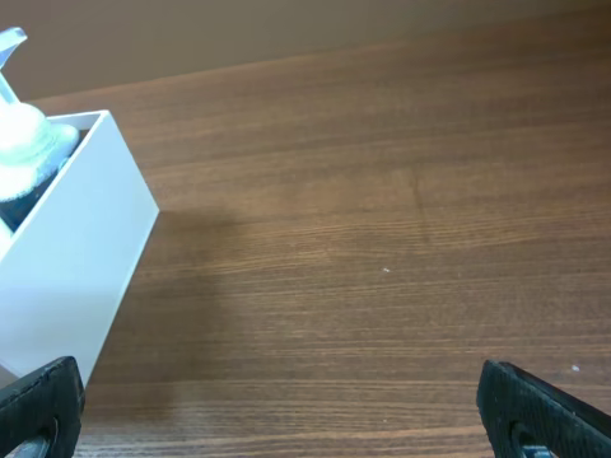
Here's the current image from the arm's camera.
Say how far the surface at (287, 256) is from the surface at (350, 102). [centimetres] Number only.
22.9
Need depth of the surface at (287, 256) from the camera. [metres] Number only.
0.313
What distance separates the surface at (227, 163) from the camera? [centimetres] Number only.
41.1
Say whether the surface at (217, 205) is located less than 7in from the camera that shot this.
Nope
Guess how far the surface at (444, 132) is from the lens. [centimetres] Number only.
39.7
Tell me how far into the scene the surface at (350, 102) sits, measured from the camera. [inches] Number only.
18.2
